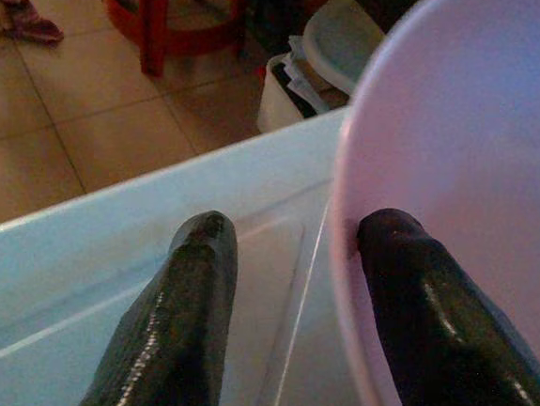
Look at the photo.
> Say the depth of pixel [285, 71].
about 82.2 cm
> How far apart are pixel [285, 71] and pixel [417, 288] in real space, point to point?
about 81.3 cm
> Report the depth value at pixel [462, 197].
about 12.5 cm
